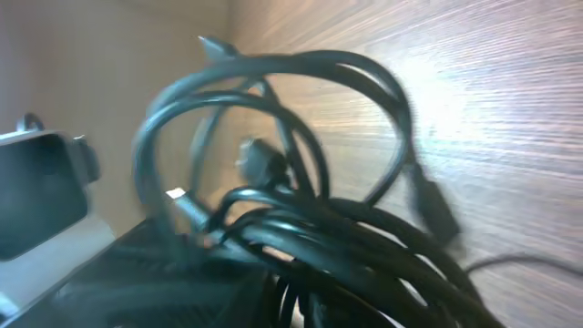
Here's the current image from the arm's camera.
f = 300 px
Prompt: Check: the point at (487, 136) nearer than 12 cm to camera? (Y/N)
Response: N

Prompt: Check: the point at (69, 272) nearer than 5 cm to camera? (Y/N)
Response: N

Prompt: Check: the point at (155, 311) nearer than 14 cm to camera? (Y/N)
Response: Y

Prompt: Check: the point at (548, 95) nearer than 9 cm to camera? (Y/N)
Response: N

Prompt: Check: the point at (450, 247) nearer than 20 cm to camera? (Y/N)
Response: N

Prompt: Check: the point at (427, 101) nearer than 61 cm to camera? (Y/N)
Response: Y

